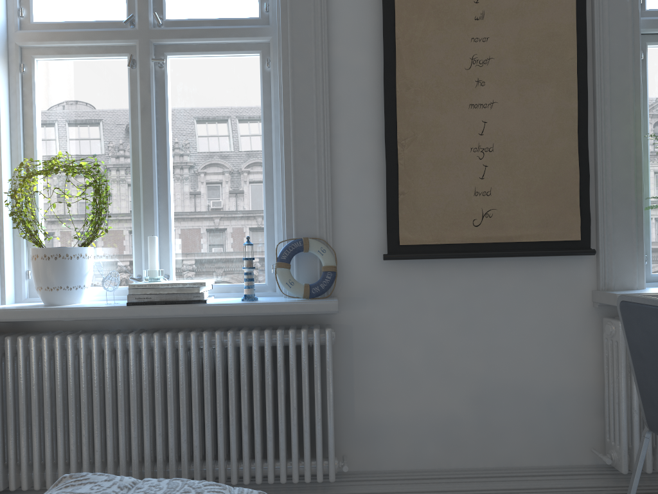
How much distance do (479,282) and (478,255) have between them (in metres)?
0.11

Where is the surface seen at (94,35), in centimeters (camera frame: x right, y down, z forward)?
(-91, -86, 221)

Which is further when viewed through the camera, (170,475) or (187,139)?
(187,139)

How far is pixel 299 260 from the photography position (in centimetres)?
213

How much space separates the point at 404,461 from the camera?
7.08 feet

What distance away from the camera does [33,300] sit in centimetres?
222

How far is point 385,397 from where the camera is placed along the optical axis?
7.07 ft

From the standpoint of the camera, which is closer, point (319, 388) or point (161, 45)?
point (319, 388)

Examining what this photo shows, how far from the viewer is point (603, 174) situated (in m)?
2.13

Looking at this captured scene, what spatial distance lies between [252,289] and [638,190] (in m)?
1.49

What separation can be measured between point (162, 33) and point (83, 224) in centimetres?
80

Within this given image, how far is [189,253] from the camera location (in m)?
2.27

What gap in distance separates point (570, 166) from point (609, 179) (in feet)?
0.53

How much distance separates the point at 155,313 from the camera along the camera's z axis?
1959mm

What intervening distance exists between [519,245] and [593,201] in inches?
13.3

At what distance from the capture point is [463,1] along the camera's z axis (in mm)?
2100

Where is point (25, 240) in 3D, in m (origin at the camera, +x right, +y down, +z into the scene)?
(-1.19, -0.06, 2.23)

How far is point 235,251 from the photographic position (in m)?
2.27

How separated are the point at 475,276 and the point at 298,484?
3.36 feet

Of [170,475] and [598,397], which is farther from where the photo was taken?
[598,397]

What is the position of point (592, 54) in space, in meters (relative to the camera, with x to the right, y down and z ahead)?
(0.99, -0.76, 2.15)
